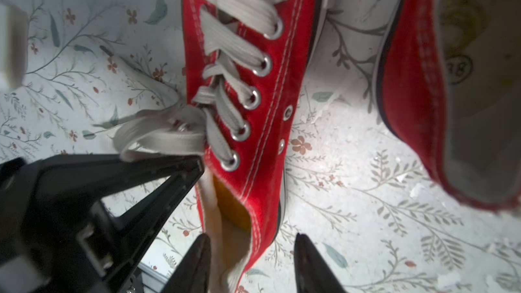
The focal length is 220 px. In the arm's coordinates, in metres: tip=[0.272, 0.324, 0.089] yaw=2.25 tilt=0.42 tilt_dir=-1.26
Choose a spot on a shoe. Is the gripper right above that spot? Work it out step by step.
Shoe: pixel (474, 85)
Spot straight below the gripper: (279, 198)
Offset right in the picture ≈ 0.088 m
Offset up in the picture ≈ 0.060 m
Picture right, in the arm's axes = (cos(yaw), sin(yaw)) = (cos(2.25), sin(2.25)) = (-0.628, 0.778)
Picture up, in the arm's axes = (-sin(yaw), cos(yaw)) = (-0.778, -0.628)
Move = offset right × picture right + offset up × picture up = 0.088 × (-0.628, 0.778) + 0.060 × (-0.778, -0.628) = (-0.102, 0.031) m
Goal = tip + move = (0.272, 0.324) + (-0.102, 0.031) = (0.170, 0.355) m
Distance to move = √((-0.102)² + 0.031²) = 0.107 m
Lined up (within 0.02 m)? 0.107 ≥ 0.02, so no
